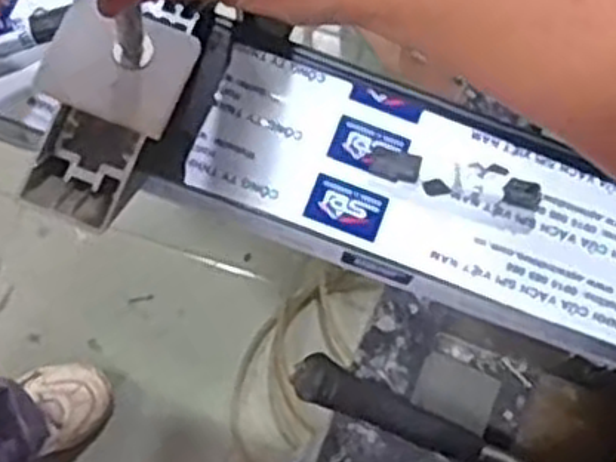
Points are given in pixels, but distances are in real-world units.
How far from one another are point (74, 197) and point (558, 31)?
28.8 cm

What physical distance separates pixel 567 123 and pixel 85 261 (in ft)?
3.760

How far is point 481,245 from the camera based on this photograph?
579 millimetres

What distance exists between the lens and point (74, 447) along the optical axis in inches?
52.44

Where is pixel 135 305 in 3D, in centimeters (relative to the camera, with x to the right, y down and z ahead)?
(-25.6, 11.1, 144.0)

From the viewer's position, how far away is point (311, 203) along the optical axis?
579 mm

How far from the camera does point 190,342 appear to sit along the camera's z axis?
1.445 meters

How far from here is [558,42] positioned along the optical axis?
358 mm

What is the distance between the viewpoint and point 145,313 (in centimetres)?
144.2

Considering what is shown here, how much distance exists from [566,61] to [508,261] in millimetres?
237

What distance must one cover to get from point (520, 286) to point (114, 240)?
0.952 m

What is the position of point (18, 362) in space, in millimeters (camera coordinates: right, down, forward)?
(-419, 190, 1403)

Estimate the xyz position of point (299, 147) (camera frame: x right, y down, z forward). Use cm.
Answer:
(-0.6, -5.0, 59.0)

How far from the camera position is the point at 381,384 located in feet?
1.982

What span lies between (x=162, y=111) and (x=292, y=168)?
8.9cm

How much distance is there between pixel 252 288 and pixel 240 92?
891mm

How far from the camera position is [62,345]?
141.8 cm

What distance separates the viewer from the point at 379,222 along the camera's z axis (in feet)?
1.901
